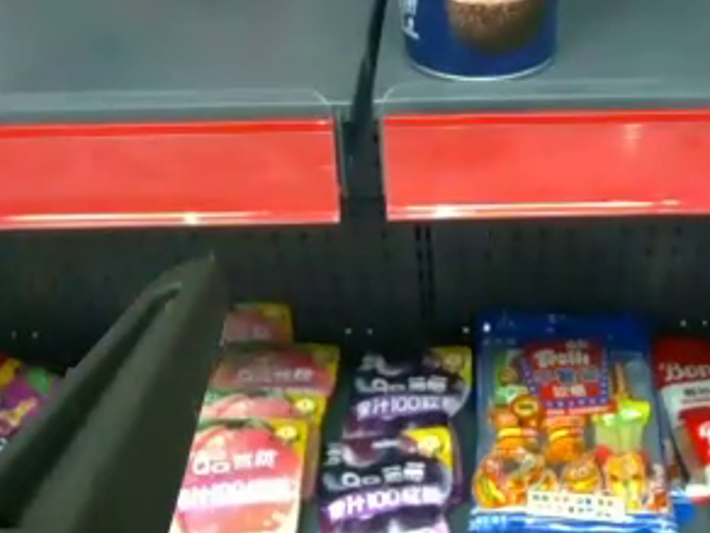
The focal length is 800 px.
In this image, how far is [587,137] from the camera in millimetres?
294

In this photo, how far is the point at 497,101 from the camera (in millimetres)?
302

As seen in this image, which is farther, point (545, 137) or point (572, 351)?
point (572, 351)

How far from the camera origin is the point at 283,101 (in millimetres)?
316

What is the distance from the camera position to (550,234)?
2.339 ft

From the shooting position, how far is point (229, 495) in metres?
0.637

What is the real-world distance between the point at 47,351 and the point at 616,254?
58.2 centimetres

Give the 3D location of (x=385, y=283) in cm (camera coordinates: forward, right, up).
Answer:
(75.2, 3.2, -1.7)

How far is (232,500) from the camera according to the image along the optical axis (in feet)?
2.080

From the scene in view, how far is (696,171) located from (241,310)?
54.9cm

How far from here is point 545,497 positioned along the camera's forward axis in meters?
0.593

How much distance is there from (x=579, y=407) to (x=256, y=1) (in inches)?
16.43

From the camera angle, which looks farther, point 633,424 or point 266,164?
point 633,424

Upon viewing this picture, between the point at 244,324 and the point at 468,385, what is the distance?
0.738 feet

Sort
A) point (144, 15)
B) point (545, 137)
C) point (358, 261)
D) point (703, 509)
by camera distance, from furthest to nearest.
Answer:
point (358, 261) → point (703, 509) → point (144, 15) → point (545, 137)

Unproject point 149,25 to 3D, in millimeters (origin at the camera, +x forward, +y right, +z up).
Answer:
(395, -92, 110)

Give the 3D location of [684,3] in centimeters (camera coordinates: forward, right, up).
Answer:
(36.9, 15.7, 12.5)

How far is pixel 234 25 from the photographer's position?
388 mm

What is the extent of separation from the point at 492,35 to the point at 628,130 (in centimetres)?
6.3

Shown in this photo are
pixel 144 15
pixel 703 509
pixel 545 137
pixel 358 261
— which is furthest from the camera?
pixel 358 261

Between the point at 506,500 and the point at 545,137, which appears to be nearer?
the point at 545,137

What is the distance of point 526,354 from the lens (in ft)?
2.285

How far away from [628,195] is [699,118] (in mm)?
38
